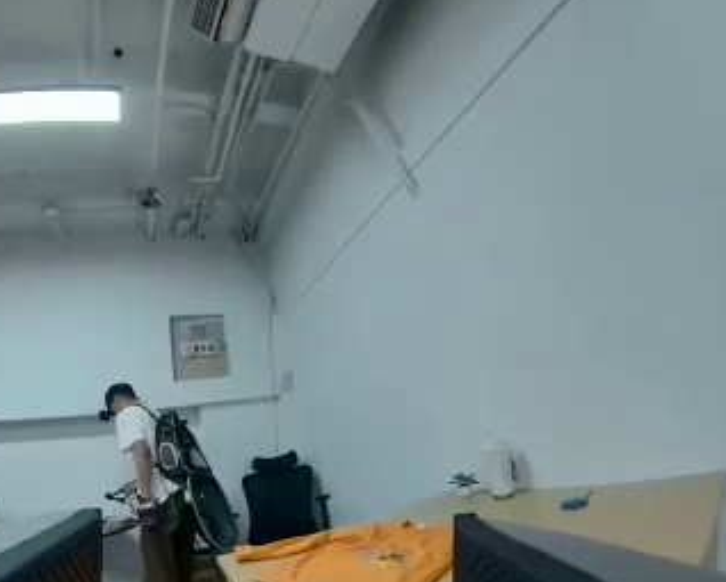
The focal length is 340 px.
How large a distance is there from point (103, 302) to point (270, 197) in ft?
5.244

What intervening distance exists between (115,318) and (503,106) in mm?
2695

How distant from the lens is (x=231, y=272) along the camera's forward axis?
2.903 m

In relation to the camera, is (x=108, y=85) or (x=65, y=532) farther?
(x=108, y=85)

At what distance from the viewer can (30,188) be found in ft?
6.023

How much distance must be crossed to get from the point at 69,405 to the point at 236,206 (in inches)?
81.90

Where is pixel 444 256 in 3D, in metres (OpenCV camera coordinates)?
(0.336, -0.143, 1.495)

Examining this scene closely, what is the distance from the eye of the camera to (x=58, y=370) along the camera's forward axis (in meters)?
1.779

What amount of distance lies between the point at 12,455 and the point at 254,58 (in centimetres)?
304.7

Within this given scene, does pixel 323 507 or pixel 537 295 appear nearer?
pixel 537 295

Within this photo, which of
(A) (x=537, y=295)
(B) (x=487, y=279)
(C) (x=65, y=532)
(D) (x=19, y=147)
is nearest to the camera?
(C) (x=65, y=532)

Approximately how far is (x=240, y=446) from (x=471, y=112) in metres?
2.477

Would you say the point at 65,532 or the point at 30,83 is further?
the point at 30,83

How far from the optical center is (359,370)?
6.385 ft

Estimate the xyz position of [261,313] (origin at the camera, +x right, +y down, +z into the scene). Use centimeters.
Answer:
(-85.9, 18.5, 287.4)

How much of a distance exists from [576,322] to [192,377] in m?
2.393

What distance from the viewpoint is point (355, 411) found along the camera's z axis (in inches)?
77.30

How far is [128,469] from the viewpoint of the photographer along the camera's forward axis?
181.4 centimetres

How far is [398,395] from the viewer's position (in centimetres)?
167.8

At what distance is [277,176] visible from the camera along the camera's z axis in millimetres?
2593

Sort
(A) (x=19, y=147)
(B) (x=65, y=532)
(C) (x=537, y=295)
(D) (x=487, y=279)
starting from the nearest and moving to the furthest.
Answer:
(B) (x=65, y=532) → (C) (x=537, y=295) → (D) (x=487, y=279) → (A) (x=19, y=147)

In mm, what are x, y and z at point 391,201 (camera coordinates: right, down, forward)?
(147, -437, 1757)

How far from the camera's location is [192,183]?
253.7 cm
